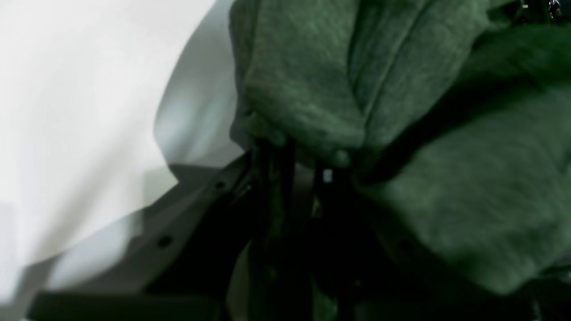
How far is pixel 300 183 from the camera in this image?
9.1cm

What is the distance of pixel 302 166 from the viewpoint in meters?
0.091
